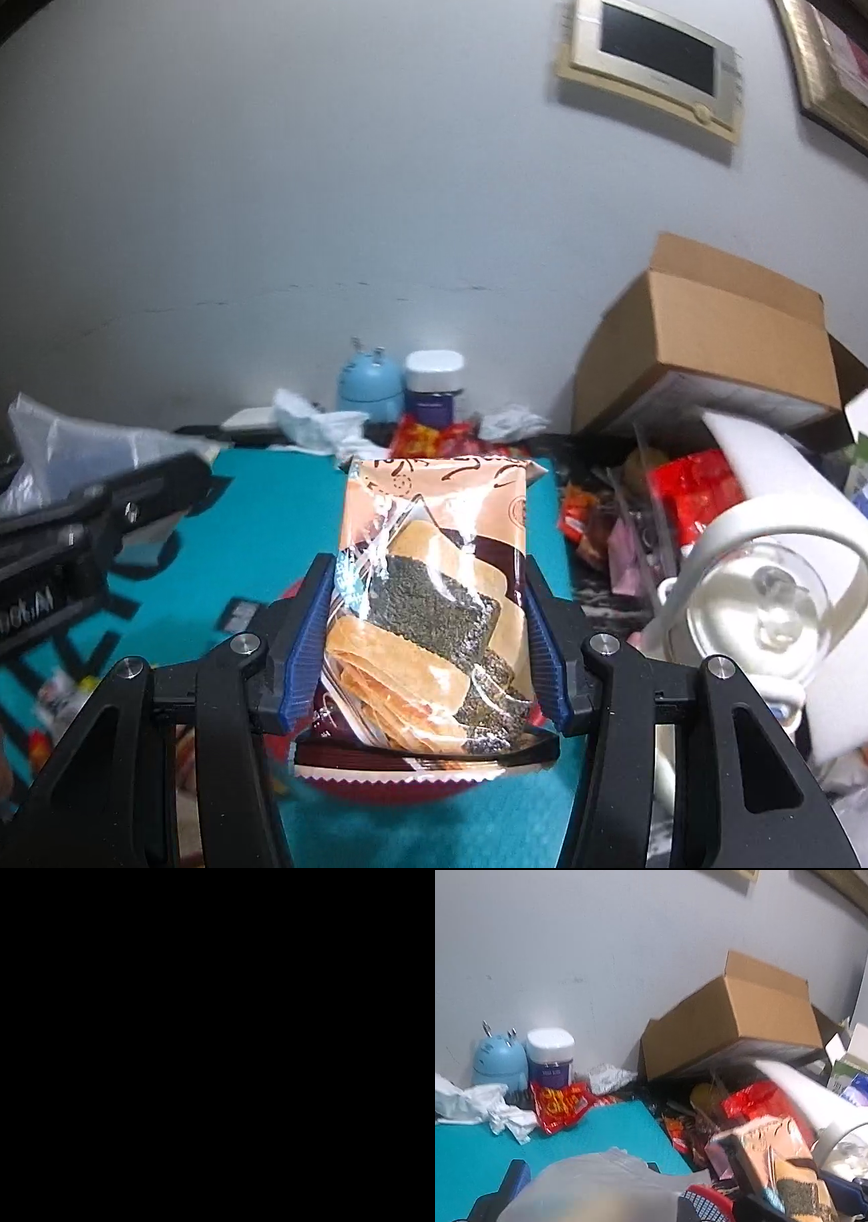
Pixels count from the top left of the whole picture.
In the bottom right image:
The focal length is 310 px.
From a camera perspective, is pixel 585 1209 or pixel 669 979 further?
pixel 669 979

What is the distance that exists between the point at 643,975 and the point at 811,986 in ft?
1.70

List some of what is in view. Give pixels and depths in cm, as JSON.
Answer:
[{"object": "white-lidded jar", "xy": [550, 1058], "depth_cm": 43.6}, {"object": "red snack packet", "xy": [562, 1106], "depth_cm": 40.7}, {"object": "cardboard box", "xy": [735, 1015], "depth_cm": 38.3}, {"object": "cracker pack", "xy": [785, 1178], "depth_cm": 14.3}, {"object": "blue gadget", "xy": [498, 1061], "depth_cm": 39.1}]

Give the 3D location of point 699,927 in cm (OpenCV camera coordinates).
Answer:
(9.6, -21.6, 54.3)

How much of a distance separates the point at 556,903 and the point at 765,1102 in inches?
16.24

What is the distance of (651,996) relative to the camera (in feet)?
1.81

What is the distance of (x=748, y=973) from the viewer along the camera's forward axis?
422 millimetres

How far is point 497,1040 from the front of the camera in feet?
1.31

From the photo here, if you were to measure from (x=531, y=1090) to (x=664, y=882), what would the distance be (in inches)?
15.69

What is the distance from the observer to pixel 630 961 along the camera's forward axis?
505 millimetres

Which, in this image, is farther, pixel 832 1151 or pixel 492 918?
pixel 492 918

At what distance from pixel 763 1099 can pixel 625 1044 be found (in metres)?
0.26

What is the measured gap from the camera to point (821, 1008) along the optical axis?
0.84m

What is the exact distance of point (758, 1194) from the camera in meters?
0.14

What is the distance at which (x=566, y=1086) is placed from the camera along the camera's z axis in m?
0.46

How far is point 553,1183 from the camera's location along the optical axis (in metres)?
0.09

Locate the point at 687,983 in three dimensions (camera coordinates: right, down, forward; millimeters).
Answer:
(69, -116, 576)

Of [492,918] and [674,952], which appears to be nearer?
[492,918]
